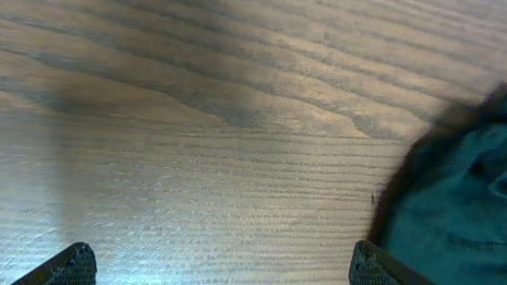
Q1. Should you shift left or right to be lined up with the teal cloth near [473, 230]?
A1. I'm going with right.

Q2. Please estimate how far the teal cloth near [473, 230] lies ahead of the gripper tips along its pointing axis.
A2. Around 0.099 meters forward.

